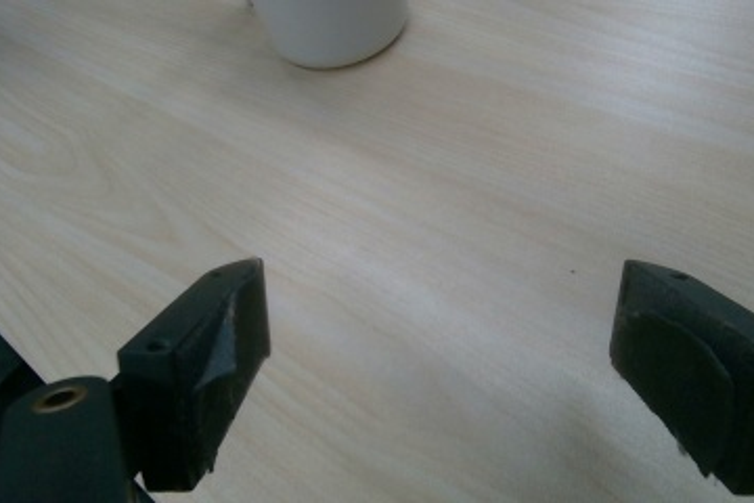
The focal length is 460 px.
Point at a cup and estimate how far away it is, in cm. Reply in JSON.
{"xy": [329, 30], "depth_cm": 19.2}
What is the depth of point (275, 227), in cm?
16.8
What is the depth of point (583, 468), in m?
0.113
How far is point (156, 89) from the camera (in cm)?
22.8
